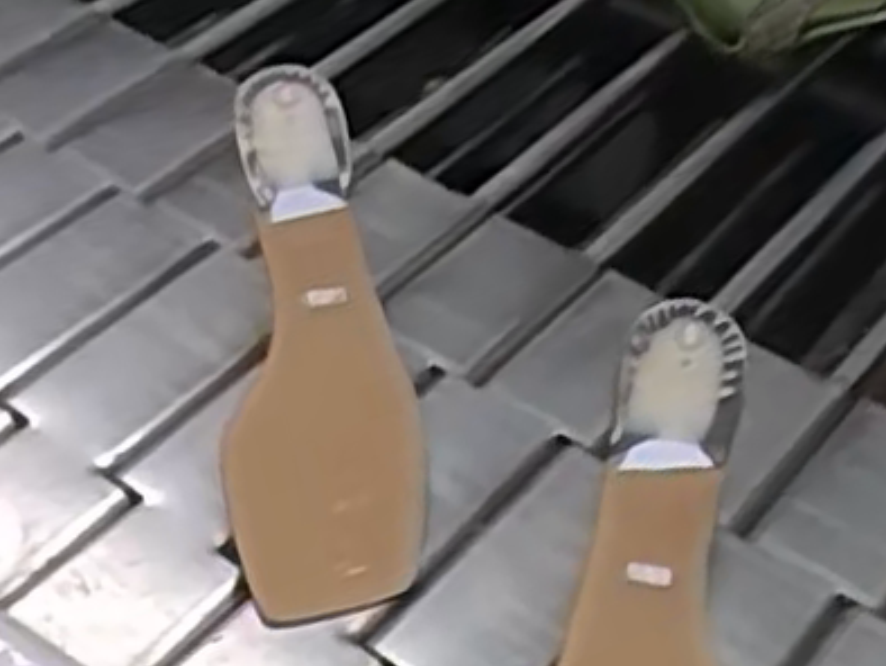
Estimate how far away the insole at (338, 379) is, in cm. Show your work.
Edges: (310, 67), (310, 623)
Physical size ≈ 21.7 cm
Size in pixels = 623 - 67 = 556 px
Focal length ≈ 1420 px
Distance = focal length * physical size / size in pixels = 1420 * 21.7 / 556 = 55.4 cm
